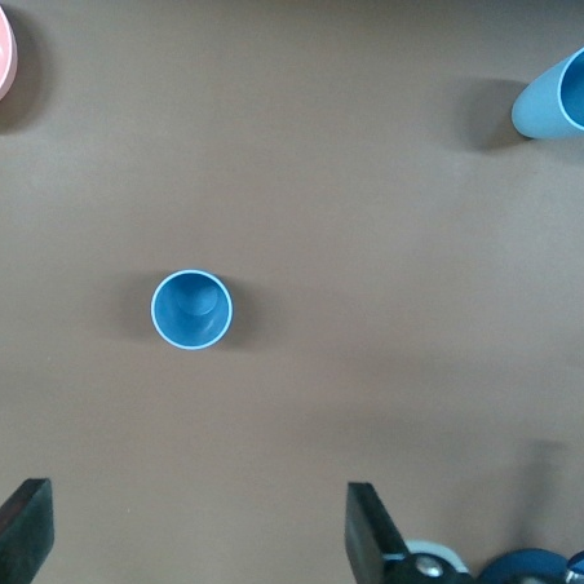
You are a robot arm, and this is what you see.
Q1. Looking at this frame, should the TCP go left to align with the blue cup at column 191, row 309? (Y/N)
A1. Y

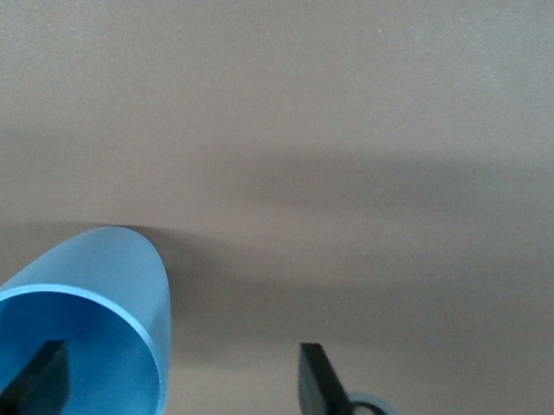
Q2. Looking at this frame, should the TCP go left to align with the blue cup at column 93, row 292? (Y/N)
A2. Y

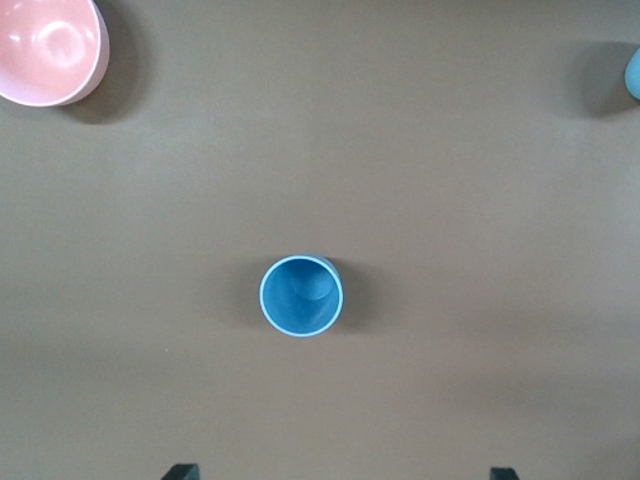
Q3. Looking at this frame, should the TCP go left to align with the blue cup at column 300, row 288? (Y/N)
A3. Y

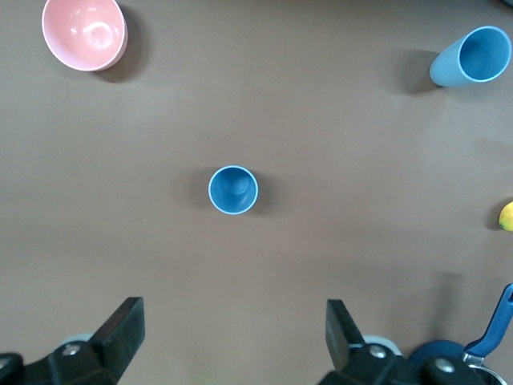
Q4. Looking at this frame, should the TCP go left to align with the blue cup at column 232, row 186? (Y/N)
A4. Y

